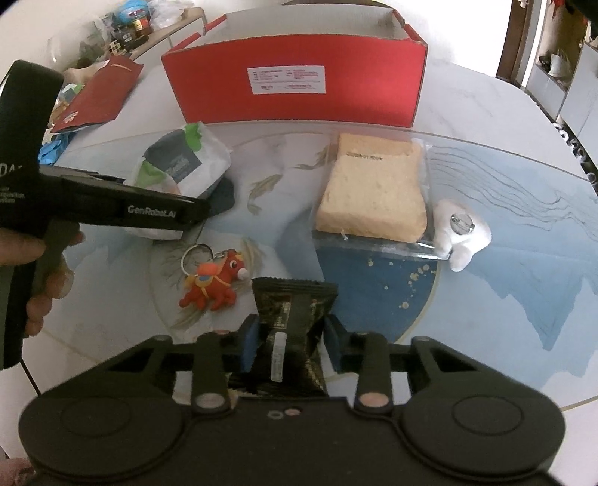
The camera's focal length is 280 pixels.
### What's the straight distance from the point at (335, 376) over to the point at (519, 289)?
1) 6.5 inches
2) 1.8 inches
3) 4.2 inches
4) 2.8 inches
1) 6.5 inches

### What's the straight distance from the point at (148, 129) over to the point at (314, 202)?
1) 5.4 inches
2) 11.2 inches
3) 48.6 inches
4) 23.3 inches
2) 11.2 inches

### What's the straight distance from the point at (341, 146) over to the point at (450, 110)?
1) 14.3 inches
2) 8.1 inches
2) 8.1 inches

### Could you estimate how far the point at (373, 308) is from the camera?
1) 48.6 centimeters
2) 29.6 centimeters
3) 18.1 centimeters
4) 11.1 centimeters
3) 18.1 centimeters

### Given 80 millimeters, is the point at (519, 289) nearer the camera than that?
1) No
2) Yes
1) No

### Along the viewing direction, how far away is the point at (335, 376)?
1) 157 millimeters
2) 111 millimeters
1) 157 millimeters

